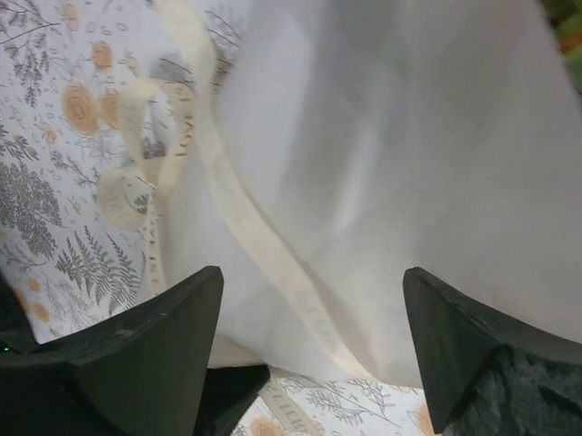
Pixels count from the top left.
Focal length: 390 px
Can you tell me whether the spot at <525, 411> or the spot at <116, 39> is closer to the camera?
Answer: The spot at <525, 411>
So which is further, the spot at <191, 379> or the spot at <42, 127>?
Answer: The spot at <42, 127>
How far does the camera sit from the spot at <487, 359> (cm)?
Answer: 7.4 centimeters
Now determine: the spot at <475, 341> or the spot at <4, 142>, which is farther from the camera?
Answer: The spot at <4, 142>
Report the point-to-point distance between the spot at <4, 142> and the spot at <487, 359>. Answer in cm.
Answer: 45.7 centimeters
